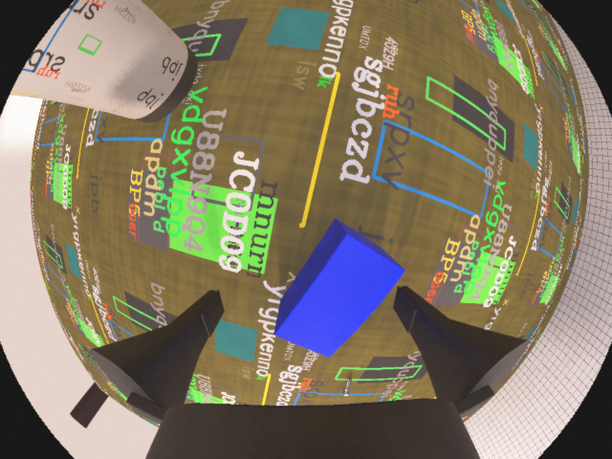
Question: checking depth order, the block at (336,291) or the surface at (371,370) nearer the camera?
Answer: block at (336,291)

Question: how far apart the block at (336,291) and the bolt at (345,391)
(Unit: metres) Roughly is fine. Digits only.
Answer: 0.15

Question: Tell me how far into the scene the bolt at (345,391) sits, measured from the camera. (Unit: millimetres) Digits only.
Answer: 153

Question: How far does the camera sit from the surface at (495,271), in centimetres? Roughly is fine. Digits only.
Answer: 13

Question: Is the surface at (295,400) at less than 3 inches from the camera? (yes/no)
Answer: no

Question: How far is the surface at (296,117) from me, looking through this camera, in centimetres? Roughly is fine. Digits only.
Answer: 10

